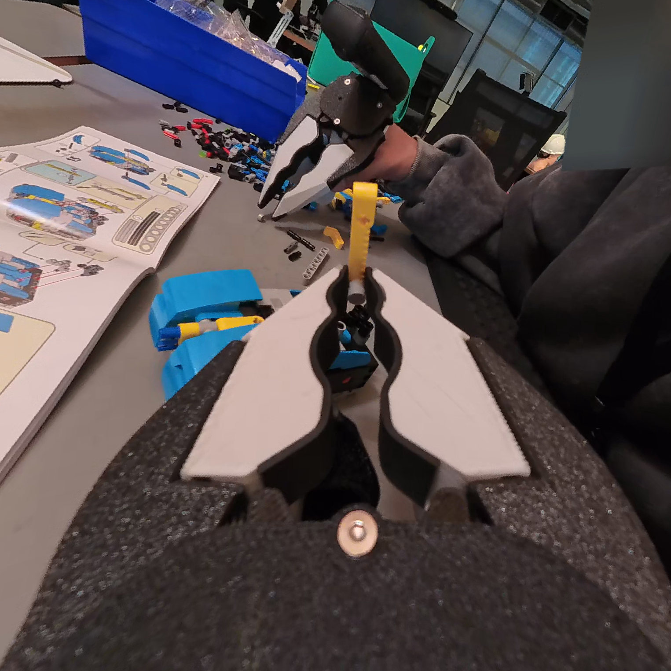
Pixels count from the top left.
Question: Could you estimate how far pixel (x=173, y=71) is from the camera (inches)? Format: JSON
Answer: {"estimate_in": 18.9}

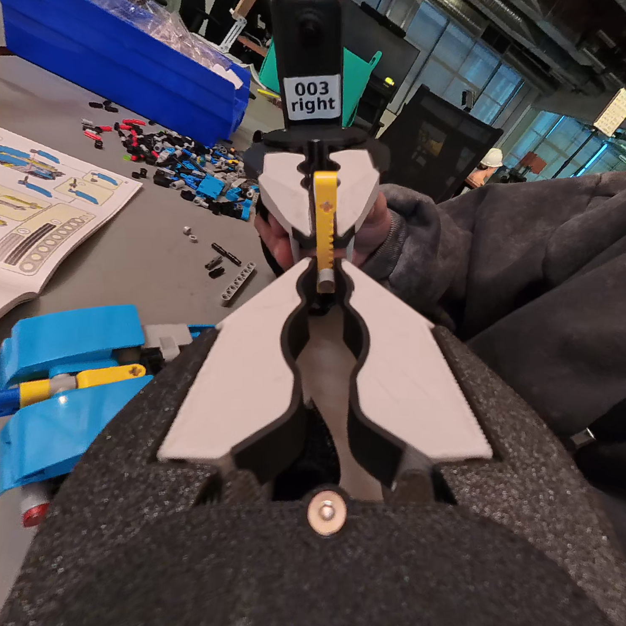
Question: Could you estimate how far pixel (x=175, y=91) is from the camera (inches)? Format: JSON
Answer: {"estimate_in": 18.2}

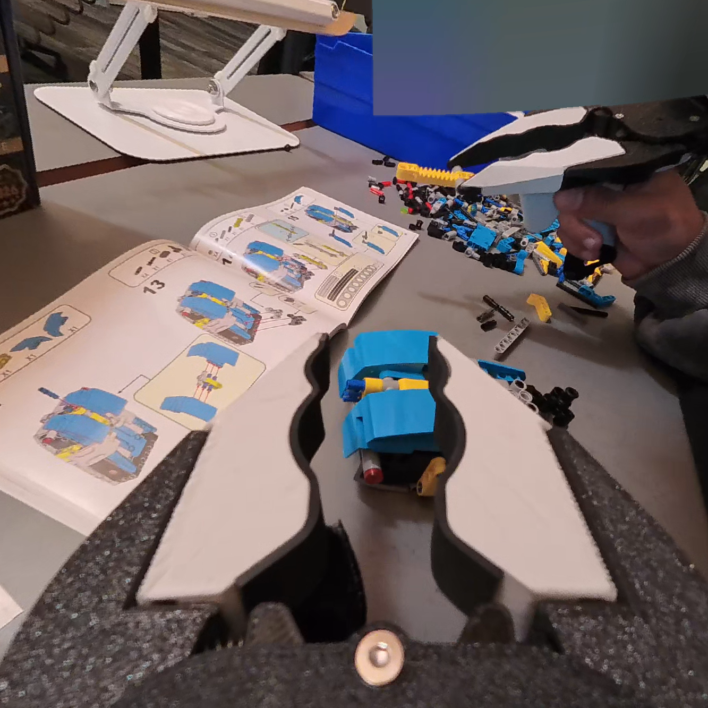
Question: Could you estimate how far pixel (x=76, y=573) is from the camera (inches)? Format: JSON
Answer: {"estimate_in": 2.6}

